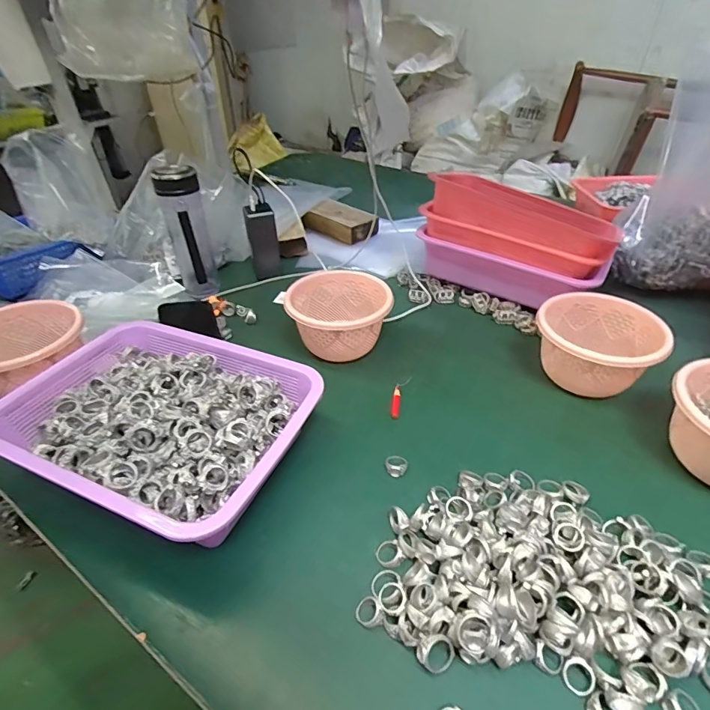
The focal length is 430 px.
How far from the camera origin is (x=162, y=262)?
0.819 metres

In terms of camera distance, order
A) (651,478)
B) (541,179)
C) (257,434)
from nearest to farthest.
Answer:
(257,434) < (651,478) < (541,179)

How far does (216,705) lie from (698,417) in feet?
1.634

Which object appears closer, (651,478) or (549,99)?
(651,478)

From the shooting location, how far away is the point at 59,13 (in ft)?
2.179

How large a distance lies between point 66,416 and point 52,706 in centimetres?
90.7

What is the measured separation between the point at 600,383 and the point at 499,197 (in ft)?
1.230

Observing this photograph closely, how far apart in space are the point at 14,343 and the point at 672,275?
103.0 centimetres

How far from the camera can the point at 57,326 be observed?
23.58 inches

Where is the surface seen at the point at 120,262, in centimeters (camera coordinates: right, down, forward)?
(-43.1, -17.1, 78.4)

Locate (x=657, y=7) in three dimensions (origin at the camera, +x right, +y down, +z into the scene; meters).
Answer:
(1.145, -1.314, 1.606)

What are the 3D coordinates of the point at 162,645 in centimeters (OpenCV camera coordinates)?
(-15.2, 23.0, 33.6)

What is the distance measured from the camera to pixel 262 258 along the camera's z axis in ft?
2.656

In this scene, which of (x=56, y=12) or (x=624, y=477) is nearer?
(x=624, y=477)

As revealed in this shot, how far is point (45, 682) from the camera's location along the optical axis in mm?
911

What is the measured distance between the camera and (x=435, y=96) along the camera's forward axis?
6.481 ft

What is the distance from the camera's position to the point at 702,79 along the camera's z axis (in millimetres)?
640

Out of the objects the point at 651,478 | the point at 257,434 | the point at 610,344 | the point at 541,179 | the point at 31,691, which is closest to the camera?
the point at 257,434

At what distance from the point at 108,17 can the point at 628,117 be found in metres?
1.903

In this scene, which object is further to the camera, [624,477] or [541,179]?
[541,179]

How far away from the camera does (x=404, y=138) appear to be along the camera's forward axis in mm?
2056

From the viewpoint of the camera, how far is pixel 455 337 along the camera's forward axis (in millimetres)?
666

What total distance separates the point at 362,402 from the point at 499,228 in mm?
411
